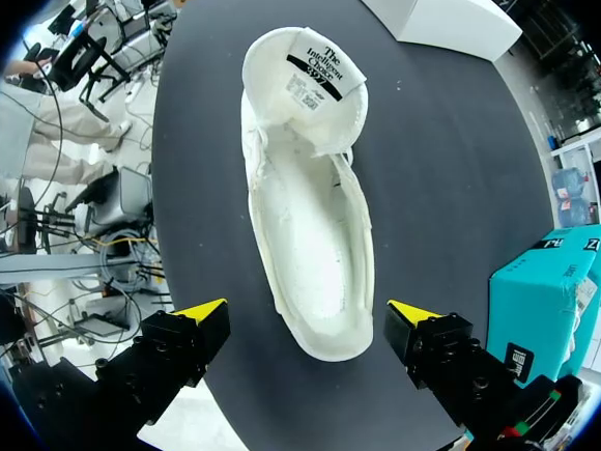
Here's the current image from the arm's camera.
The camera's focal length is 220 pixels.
Of the point at (333, 288) and the point at (330, 67), the more remote from the camera is the point at (333, 288).
The point at (278, 385) appears at a camera distance of 21.5 cm.
The camera is separated from the point at (172, 107) by 24.2 cm.
From the point at (278, 385) to the point at (229, 290) it is 13.3 cm.
The z-distance from the camera to the point at (381, 348) is 21.7 cm.
